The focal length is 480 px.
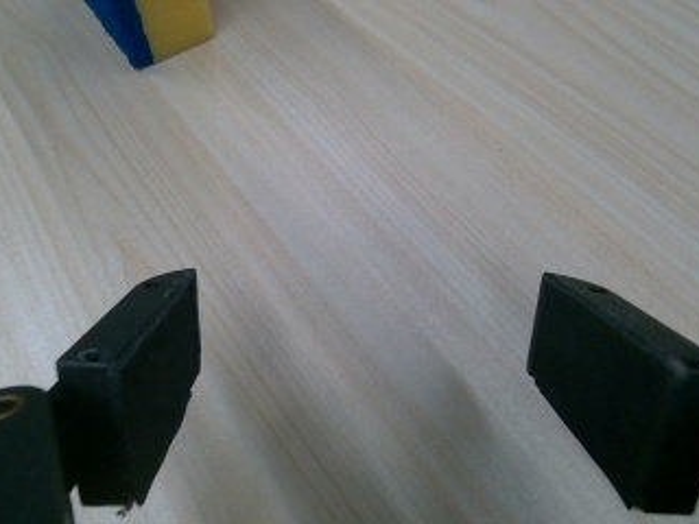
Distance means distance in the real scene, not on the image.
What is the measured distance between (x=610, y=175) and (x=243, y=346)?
5.05 inches

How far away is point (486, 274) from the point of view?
14.2 centimetres

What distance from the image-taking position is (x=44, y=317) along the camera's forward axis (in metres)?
0.128

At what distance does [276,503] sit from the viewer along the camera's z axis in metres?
0.112

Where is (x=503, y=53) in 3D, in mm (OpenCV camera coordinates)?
(58, -79, 183)

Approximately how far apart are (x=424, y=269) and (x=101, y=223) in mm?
100

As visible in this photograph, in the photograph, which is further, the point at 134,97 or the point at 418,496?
the point at 134,97

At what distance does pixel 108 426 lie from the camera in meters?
0.062

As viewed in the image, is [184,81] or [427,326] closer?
[427,326]

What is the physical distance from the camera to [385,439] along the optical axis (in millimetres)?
120

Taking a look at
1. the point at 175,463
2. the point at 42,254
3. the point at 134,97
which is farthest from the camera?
the point at 134,97

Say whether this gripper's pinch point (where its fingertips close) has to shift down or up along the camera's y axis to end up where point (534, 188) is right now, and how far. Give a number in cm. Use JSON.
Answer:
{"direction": "up", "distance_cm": 3.0}

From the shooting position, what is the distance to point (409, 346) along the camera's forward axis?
0.430 feet

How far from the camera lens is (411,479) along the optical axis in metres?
0.116

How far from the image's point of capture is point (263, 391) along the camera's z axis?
123mm

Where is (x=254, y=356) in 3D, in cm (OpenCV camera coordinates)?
(-2.6, 2.6, 12.7)

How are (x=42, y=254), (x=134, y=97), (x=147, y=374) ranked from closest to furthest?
(x=147, y=374) < (x=42, y=254) < (x=134, y=97)

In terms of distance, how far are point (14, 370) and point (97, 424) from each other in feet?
0.271

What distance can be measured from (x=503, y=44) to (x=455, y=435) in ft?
0.477

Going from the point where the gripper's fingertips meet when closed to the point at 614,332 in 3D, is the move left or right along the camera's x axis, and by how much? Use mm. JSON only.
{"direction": "right", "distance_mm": 40}

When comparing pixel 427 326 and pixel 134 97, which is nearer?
pixel 427 326

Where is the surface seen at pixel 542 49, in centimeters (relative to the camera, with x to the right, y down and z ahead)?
(7.3, -8.1, 18.5)

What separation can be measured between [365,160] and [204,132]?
56mm

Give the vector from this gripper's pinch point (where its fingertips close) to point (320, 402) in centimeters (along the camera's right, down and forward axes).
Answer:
(-0.9, 3.0, 1.0)

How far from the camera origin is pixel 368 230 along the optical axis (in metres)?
0.146

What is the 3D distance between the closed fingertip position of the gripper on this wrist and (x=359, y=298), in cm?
2.4

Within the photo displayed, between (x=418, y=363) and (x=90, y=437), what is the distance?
0.085m
